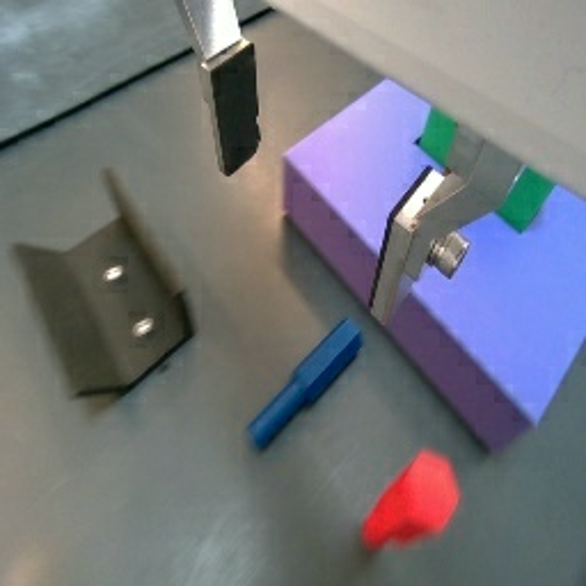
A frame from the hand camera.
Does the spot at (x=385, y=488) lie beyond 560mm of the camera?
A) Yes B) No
B

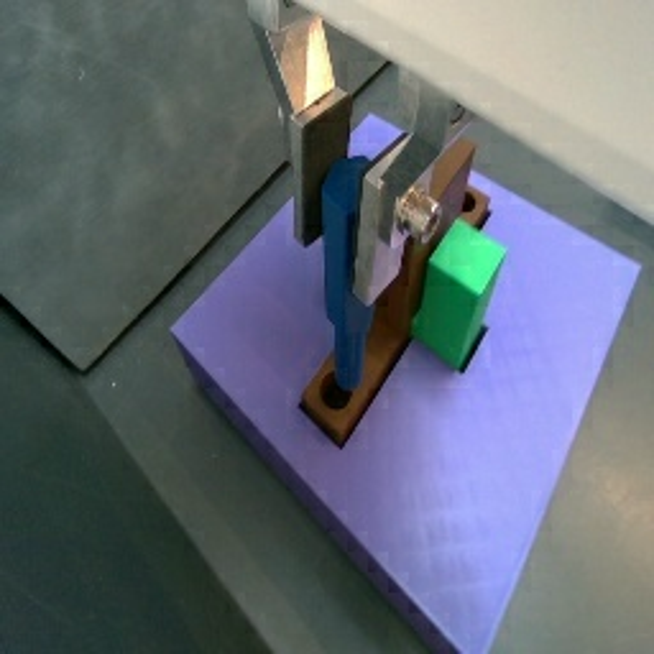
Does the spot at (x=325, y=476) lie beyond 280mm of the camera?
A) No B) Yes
A

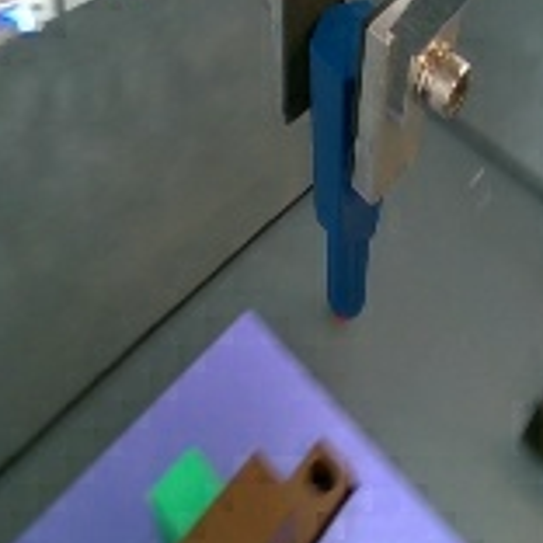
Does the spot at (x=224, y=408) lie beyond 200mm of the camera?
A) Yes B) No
A

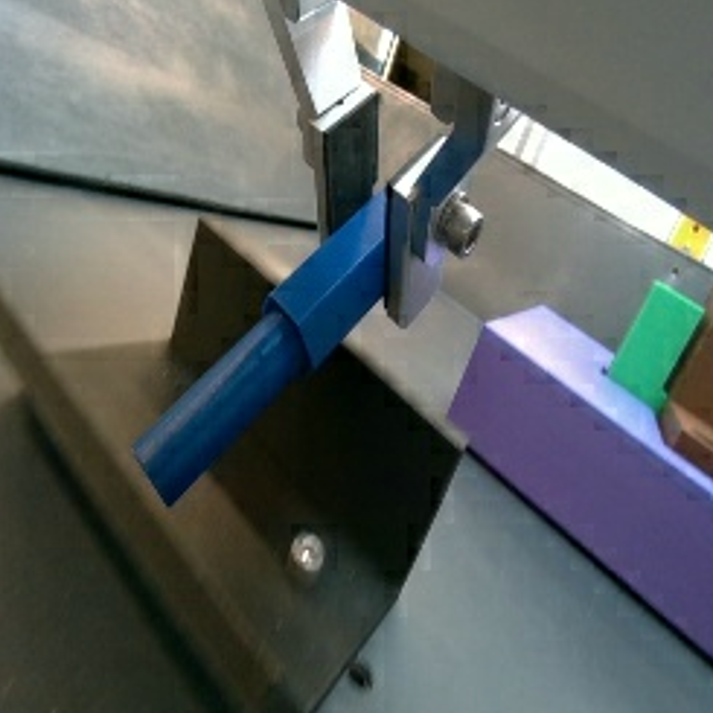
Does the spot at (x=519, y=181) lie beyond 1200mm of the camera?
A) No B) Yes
A

